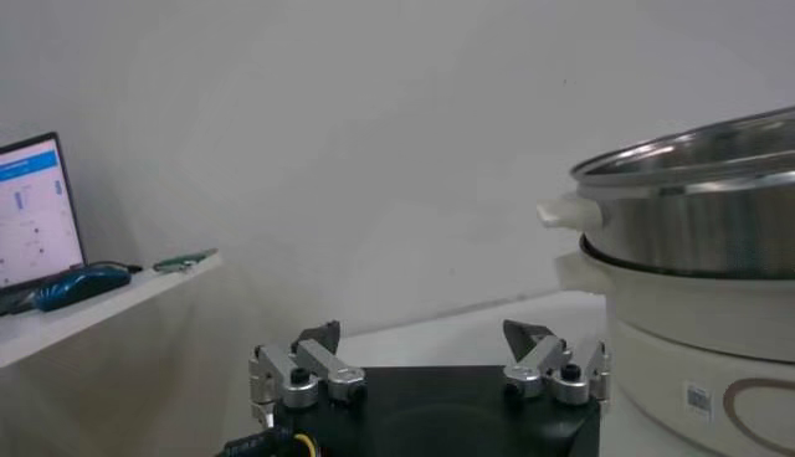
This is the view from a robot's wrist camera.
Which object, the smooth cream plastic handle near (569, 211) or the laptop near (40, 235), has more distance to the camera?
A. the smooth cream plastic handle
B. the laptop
B
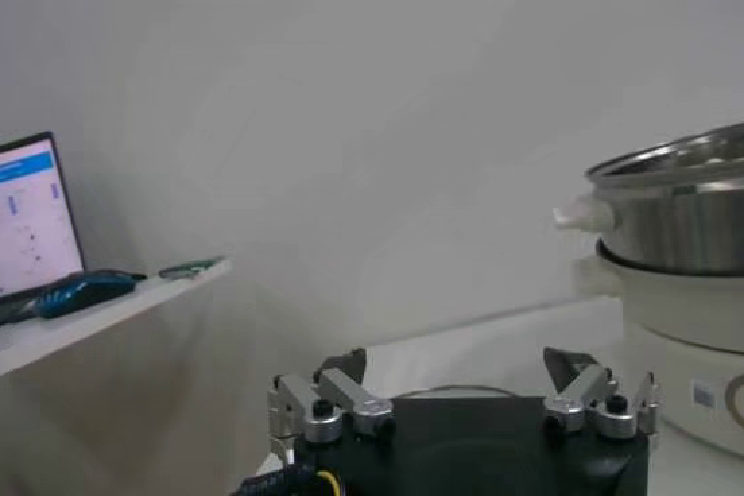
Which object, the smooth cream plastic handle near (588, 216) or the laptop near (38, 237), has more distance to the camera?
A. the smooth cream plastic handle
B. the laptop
B
